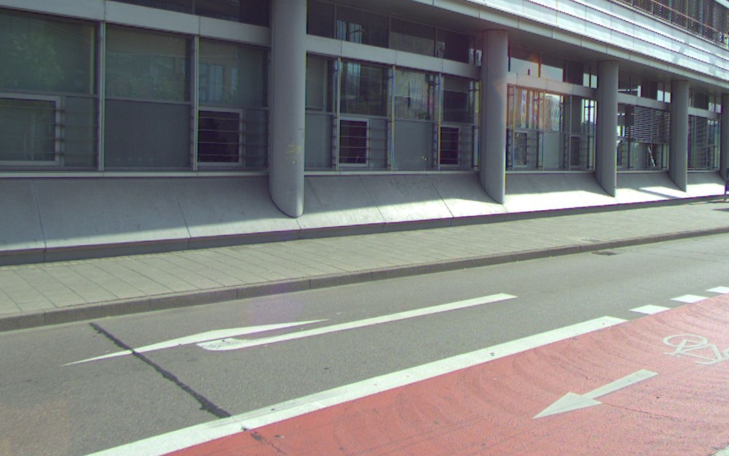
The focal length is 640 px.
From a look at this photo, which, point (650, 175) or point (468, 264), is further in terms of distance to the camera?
point (650, 175)

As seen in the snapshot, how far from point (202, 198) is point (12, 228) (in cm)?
278

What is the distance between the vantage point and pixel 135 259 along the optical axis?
8.48m

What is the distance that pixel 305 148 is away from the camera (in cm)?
1096

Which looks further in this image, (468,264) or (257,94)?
(257,94)

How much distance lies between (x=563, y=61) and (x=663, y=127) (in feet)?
23.8

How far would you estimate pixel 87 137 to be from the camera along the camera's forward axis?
30.6 feet

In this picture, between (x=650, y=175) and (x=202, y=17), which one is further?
(x=650, y=175)

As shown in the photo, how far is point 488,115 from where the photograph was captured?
14.7 meters

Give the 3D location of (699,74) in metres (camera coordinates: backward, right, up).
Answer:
(-22.50, 11.94, 5.27)

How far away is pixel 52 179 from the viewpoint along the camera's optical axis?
8.83m

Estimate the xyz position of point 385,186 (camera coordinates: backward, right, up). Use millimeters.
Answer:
(-12792, 428, 803)

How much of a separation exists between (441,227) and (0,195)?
799 centimetres

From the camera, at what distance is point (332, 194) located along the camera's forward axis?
11.8 metres

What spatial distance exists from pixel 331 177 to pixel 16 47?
564cm

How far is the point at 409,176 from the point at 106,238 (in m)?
6.71

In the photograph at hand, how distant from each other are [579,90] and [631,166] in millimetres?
4741

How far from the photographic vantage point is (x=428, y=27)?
13894mm

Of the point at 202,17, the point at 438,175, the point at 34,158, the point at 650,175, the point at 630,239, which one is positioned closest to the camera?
the point at 34,158

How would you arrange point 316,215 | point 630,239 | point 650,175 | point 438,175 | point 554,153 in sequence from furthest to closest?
point 650,175 > point 554,153 > point 438,175 > point 630,239 > point 316,215

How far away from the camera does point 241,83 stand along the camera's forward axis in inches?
440

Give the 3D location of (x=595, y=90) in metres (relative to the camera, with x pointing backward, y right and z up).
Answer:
(-19.04, 6.98, 3.99)

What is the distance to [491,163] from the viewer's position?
14793mm
